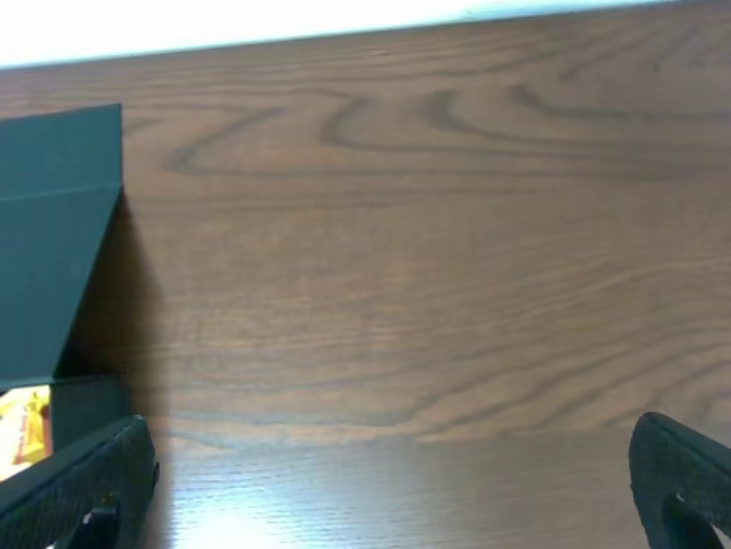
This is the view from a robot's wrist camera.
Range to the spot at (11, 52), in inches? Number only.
18.3
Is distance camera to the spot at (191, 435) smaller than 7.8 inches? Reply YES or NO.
NO
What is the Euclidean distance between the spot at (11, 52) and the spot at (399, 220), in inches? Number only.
15.5
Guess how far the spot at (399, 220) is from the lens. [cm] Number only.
41.1
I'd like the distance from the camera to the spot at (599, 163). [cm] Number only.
40.1
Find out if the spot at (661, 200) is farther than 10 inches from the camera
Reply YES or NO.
YES
